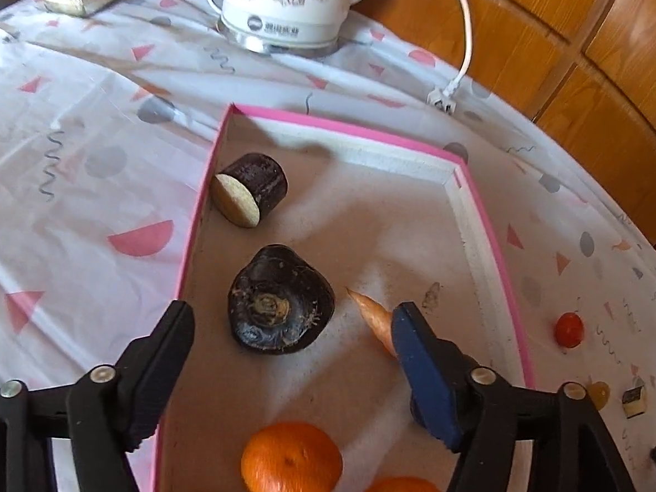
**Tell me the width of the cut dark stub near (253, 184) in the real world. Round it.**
around 4 centimetres

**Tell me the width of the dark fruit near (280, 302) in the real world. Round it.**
around 4 centimetres

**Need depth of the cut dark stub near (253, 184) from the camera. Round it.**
around 17 centimetres

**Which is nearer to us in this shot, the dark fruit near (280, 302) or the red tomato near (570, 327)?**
the dark fruit

